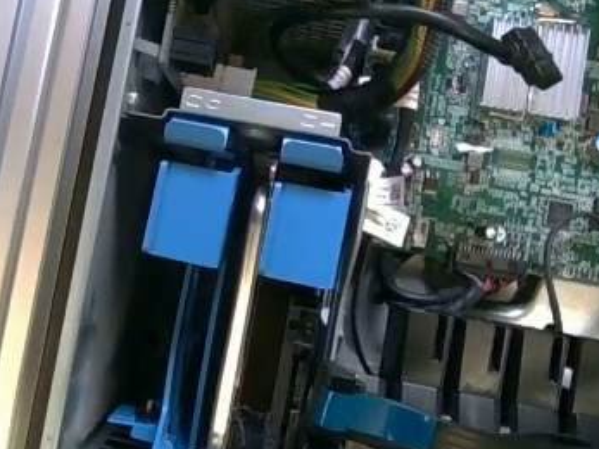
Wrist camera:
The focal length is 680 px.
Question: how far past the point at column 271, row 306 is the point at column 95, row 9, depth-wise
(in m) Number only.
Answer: 0.15

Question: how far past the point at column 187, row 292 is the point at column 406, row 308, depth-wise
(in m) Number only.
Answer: 0.05

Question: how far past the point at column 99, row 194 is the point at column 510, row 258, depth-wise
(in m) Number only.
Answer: 0.15

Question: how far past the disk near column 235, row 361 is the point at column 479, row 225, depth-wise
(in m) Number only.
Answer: 0.14

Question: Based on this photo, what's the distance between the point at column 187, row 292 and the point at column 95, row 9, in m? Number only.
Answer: 0.21

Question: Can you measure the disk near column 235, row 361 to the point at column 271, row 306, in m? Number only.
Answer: 0.02

